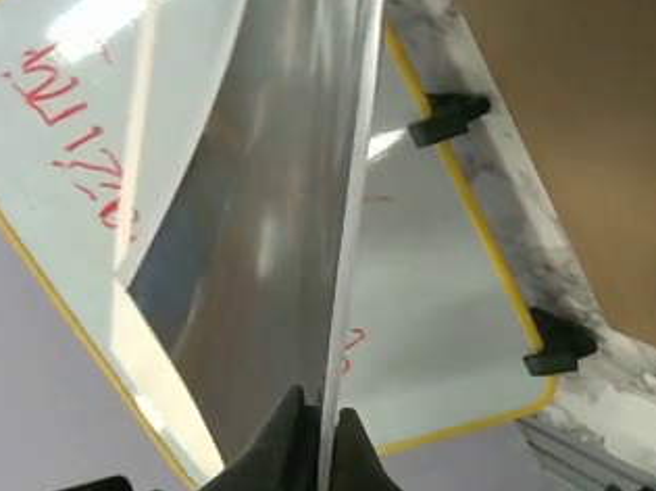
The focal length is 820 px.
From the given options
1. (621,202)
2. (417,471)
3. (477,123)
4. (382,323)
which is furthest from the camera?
(417,471)

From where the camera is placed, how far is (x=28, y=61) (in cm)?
46.7

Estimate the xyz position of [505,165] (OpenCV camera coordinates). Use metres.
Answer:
(0.093, -0.042, 0.431)

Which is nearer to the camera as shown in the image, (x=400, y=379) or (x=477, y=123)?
(x=477, y=123)

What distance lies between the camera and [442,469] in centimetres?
71.1

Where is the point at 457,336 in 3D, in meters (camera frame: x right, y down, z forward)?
(0.076, 0.053, 0.474)

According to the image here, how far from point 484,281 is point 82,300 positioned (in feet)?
0.849

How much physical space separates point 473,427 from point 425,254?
12.0 cm

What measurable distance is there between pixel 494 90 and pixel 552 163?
1.84 inches

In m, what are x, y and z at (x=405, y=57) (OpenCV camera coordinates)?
(0.039, -0.093, 0.415)

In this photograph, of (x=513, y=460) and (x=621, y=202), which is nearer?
(x=621, y=202)

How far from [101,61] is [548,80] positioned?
245mm

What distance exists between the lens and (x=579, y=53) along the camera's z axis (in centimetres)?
30.9

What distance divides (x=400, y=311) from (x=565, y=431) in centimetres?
21.5

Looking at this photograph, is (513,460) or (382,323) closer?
(382,323)

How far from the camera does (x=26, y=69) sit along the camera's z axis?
471mm

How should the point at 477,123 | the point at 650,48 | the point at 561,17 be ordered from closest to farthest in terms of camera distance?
1. the point at 650,48
2. the point at 561,17
3. the point at 477,123

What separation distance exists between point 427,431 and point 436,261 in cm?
12.0

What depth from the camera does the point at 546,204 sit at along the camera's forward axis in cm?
41.4

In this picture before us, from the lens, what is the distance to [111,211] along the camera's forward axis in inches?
19.60

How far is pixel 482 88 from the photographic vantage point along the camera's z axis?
40.8 cm

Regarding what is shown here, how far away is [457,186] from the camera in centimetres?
43.6

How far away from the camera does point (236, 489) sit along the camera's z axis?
0.323ft
